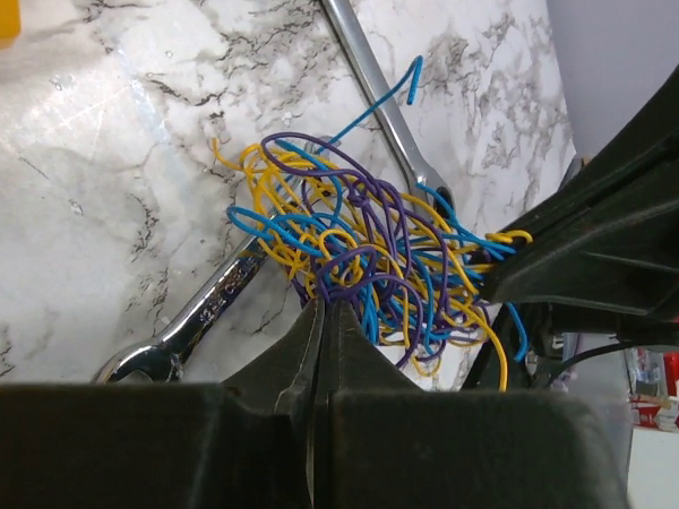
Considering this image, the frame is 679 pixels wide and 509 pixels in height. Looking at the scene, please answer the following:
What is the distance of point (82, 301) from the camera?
13.1 centimetres

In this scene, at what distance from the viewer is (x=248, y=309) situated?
0.177 m

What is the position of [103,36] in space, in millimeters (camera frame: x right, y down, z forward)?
(-74, -69, 140)

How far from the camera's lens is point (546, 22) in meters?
0.549

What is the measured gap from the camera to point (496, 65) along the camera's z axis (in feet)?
1.329

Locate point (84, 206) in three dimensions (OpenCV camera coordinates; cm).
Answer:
(-7.6, -1.4, 13.3)

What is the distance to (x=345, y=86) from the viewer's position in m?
0.232

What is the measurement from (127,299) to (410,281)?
0.095m

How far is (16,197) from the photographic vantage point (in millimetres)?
120

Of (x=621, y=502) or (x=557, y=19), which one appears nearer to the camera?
(x=621, y=502)

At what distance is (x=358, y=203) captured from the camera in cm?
15.6

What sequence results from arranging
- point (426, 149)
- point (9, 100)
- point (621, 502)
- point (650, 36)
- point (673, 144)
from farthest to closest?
point (650, 36)
point (426, 149)
point (673, 144)
point (9, 100)
point (621, 502)

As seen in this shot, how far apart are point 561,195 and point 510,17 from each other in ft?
1.201

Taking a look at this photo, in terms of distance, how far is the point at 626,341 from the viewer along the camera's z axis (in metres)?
0.395

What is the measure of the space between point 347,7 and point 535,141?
337mm

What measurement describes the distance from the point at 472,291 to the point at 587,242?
1.77 inches

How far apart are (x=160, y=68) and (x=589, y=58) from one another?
0.619 metres

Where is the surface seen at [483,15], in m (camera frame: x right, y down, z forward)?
(0.128, -0.212, 0.387)

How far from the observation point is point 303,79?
0.683 feet

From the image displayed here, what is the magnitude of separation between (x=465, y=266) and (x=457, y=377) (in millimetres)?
171

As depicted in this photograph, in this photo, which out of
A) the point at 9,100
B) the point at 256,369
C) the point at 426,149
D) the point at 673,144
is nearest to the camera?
the point at 256,369

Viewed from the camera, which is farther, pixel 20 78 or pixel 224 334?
pixel 224 334

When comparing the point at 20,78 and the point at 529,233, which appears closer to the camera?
the point at 20,78
